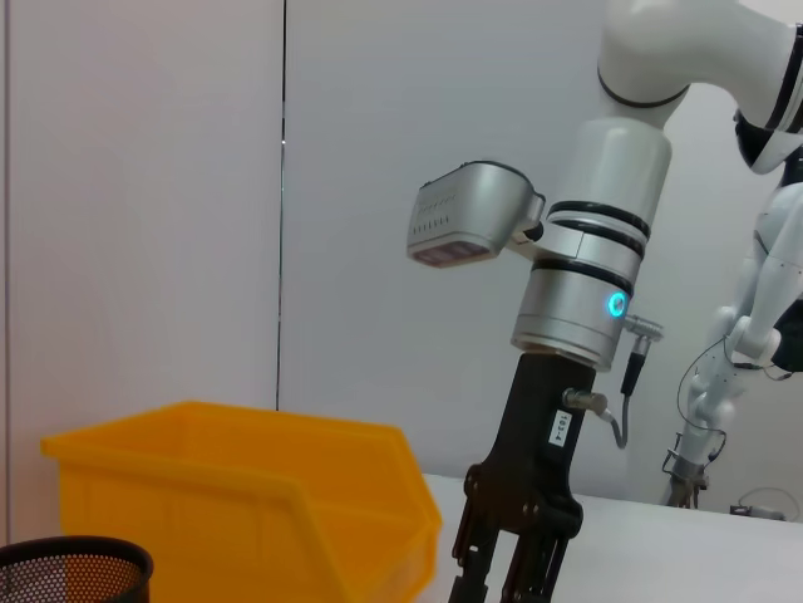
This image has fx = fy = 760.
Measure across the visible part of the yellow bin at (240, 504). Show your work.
True size ≈ 23.8 cm
Edges: (59, 502), (434, 502)
Size in pixels = 434 - 59 = 375 px
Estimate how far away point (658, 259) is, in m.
2.253
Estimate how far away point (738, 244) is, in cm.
216.3
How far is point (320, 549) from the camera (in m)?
0.402
